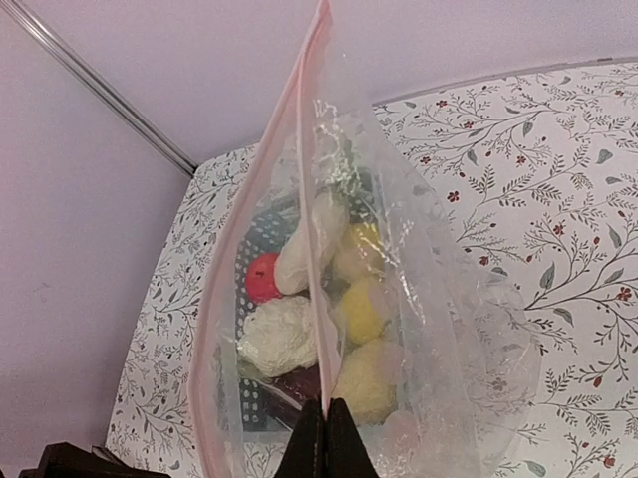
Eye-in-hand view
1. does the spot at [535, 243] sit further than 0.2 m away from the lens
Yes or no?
yes
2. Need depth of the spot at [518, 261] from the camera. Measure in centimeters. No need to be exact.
About 33 cm.
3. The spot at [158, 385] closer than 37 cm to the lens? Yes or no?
no
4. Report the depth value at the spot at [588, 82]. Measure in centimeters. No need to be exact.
38 cm from the camera.
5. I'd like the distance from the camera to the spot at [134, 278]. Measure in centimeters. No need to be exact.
Around 69 cm.
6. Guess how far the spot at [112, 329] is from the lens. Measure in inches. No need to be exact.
About 25 in from the camera.
